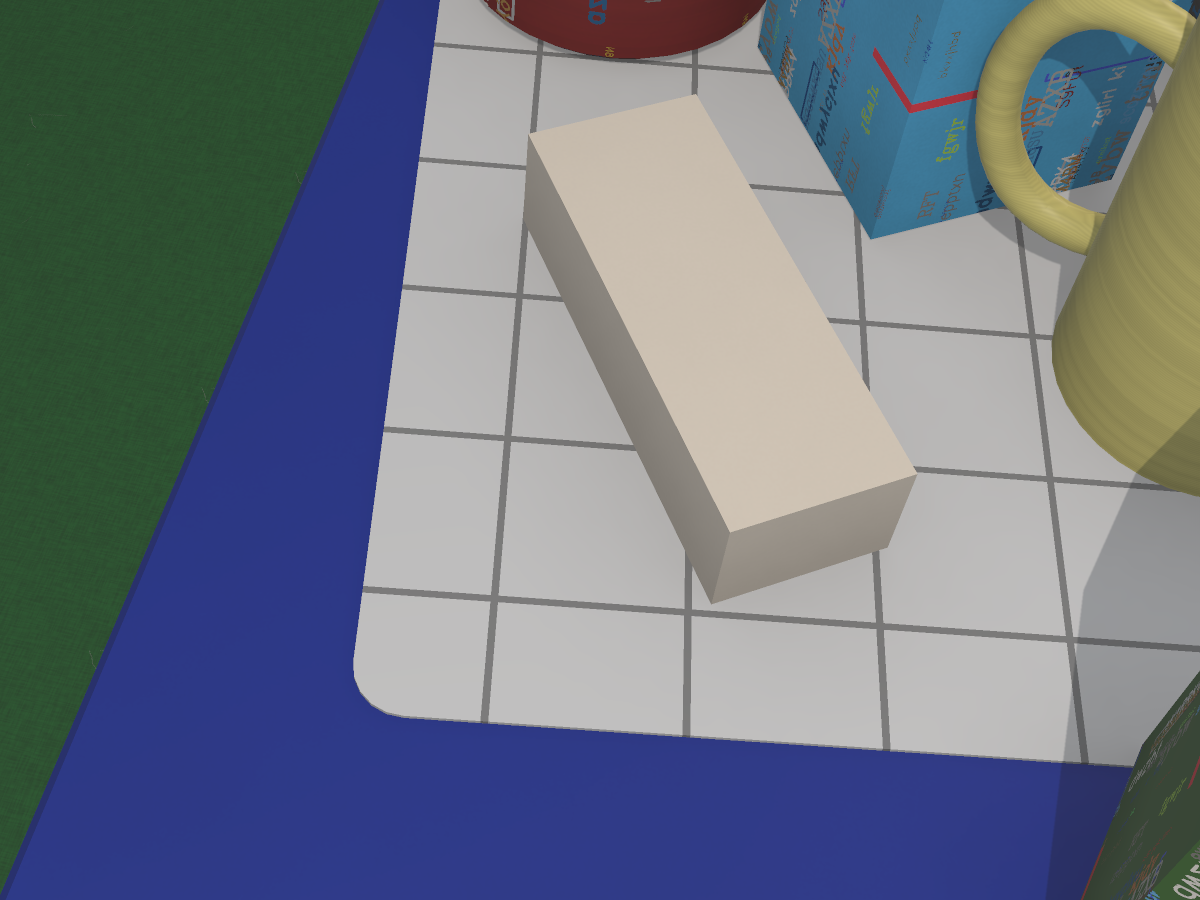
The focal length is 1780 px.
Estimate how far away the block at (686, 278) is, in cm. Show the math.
Physical span ≈ 11.4 cm
Edge pixels: (607, 115), (827, 566)
Span in the image = √((827 − 607)² + (566 − 115)²) = 502 px
Depth = focal length × physical span ÷ span in the image = 1780 × 11.4 ÷ 502 = 40.4 cm
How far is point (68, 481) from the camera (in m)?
1.264
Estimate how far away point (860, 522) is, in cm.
36.3
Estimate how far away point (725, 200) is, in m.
0.392
